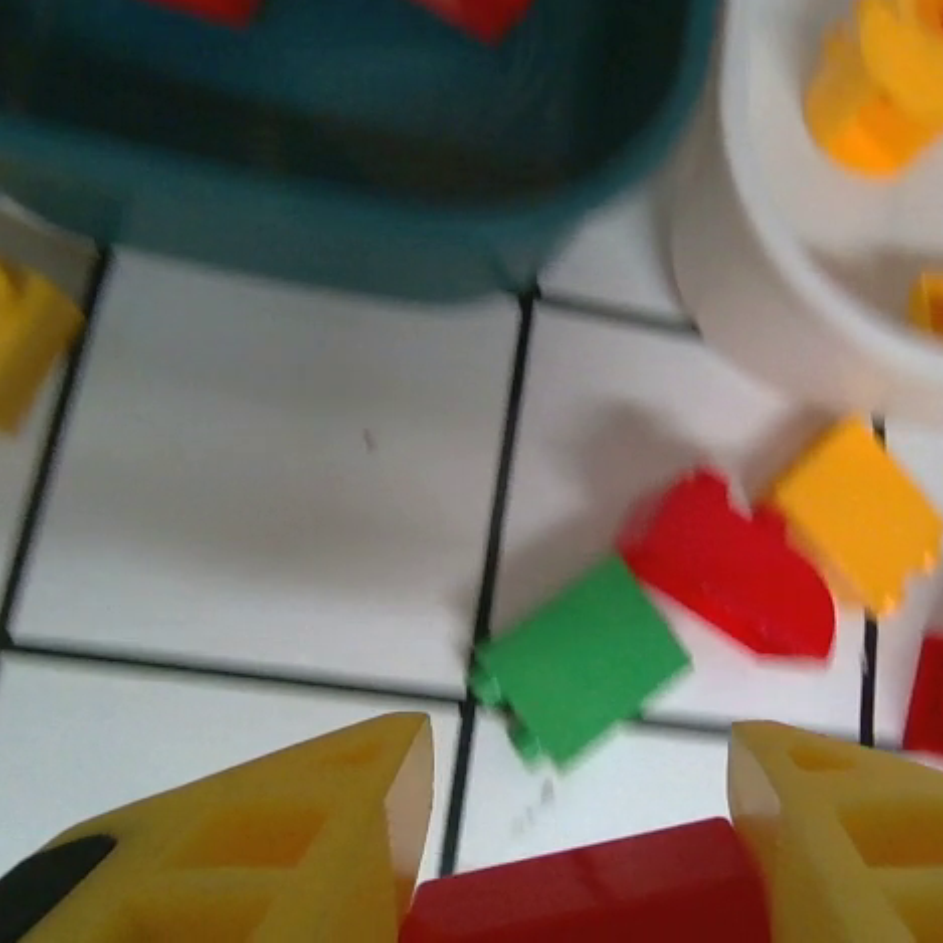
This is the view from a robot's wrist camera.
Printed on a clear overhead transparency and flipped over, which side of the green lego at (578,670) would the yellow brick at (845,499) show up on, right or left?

Left.

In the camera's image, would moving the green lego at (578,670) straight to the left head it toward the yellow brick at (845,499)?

No.

